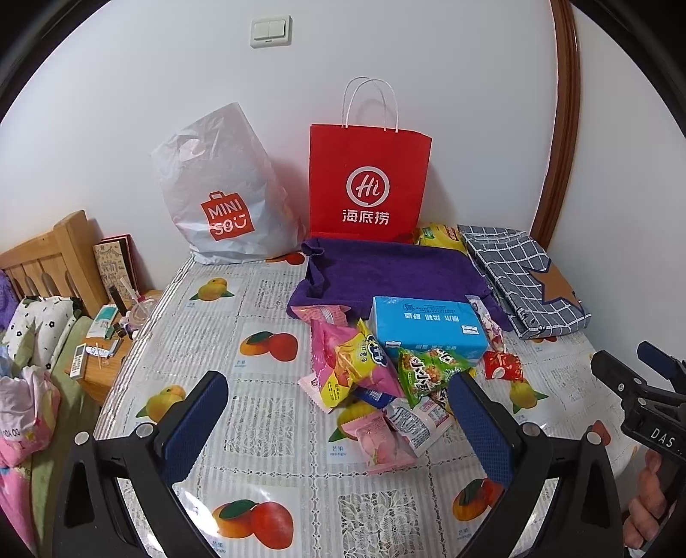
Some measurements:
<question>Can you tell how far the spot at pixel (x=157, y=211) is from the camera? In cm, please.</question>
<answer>57.6</answer>
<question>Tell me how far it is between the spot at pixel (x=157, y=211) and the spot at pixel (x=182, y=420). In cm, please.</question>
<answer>73.4</answer>
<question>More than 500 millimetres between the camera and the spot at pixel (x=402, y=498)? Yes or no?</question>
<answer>no</answer>
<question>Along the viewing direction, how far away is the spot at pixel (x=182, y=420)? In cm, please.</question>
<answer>6.9</answer>
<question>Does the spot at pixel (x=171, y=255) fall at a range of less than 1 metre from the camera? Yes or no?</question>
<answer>yes</answer>
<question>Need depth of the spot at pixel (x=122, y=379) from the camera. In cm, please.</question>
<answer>27.7</answer>
